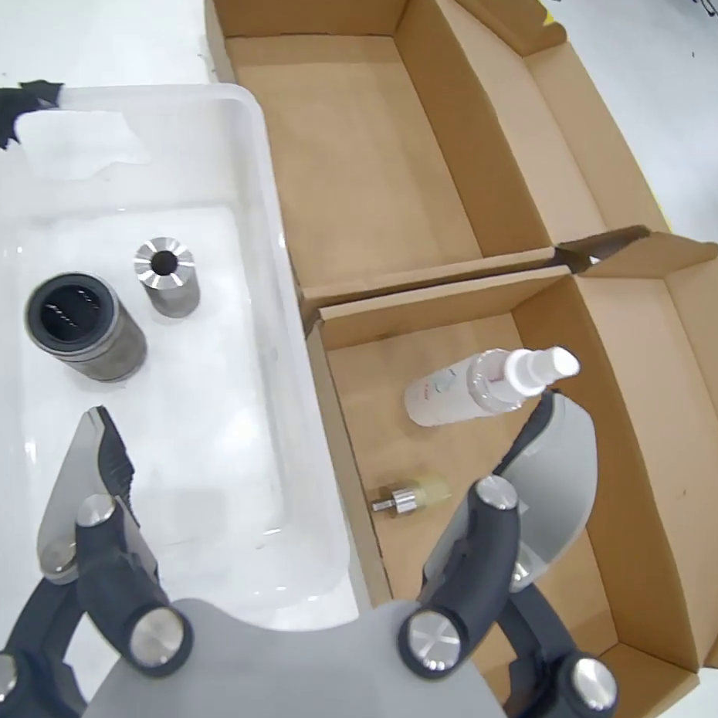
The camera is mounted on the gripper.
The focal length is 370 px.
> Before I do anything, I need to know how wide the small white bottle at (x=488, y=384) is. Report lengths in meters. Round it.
0.04m
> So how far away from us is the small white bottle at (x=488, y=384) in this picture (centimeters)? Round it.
21cm
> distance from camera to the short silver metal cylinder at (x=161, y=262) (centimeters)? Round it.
25cm
